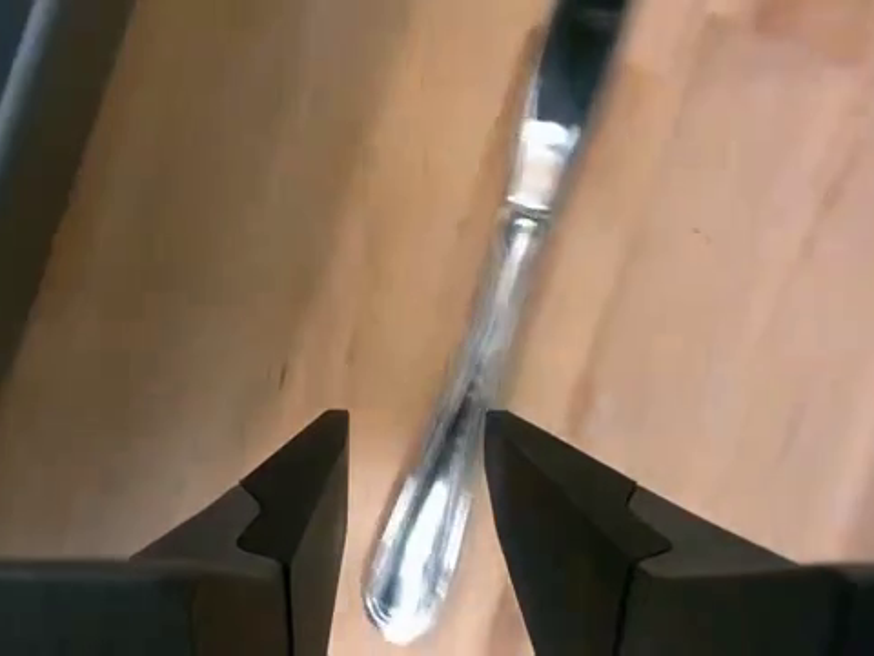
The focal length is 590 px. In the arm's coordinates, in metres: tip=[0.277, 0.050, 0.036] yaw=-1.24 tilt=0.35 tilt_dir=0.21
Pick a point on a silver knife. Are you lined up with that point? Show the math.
Silver knife: pixel (483, 348)
Spot straight below the gripper: (400, 408)
Gap right in the image ~ 0.021 m
Gap up in the image ~ 0.015 m
Image right, in the arm's axes = (cos(yaw), sin(yaw)) = (cos(-1.24), sin(-1.24)) = (0.325, -0.946)
Image up, in the arm's axes = (-sin(yaw), cos(yaw)) = (0.946, 0.325)
Move = gap right * image right + gap up * image up = 0.021 * (0.325, -0.946) + 0.015 * (0.946, 0.325) = (0.021, -0.015) m
Goal = tip + move = (0.277, 0.050) + (0.021, -0.015) = (0.298, 0.035) m
Length of the move = sqrt(0.021**2 + (-0.015)**2) = 0.026 m
Lined up (within 0.02 m)? 0.026 >= 0.02, so no
